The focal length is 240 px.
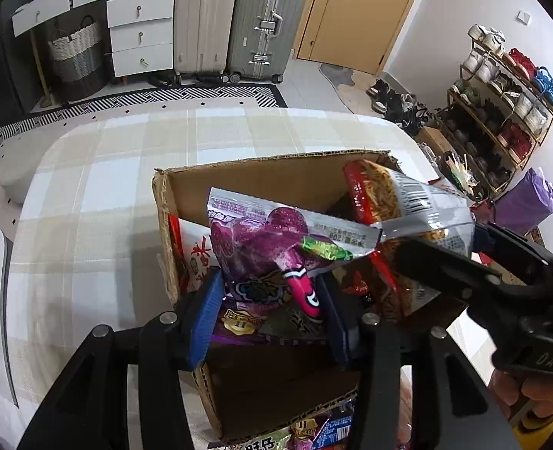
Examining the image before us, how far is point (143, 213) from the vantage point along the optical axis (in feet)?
0.810

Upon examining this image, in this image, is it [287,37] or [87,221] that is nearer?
[87,221]

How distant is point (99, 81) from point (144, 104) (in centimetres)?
55.7

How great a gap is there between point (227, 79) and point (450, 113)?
5.917ft

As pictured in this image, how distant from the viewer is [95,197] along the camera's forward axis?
9.40 inches

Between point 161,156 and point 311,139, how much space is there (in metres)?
0.236

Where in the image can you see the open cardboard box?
(165, 216)

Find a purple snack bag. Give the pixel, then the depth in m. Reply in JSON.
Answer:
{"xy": [265, 247], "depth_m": 0.108}

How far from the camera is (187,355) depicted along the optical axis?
0.064 m

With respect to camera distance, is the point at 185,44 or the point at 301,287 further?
the point at 185,44

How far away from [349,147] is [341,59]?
2.338 meters

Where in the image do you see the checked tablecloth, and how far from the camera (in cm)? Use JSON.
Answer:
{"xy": [83, 200], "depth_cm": 23.2}

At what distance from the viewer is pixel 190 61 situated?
112.5 cm

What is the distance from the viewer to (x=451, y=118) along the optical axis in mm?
1445

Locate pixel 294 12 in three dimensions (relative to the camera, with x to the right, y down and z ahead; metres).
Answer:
(0.111, -1.204, 0.950)

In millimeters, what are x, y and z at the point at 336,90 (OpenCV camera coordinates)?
(485, -1061, 1632)

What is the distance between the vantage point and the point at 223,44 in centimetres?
106.8

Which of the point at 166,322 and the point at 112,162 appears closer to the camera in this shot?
the point at 166,322

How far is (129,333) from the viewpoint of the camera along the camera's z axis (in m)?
0.069

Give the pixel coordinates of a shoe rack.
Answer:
[509, 104]

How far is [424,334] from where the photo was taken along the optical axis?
0.071 m
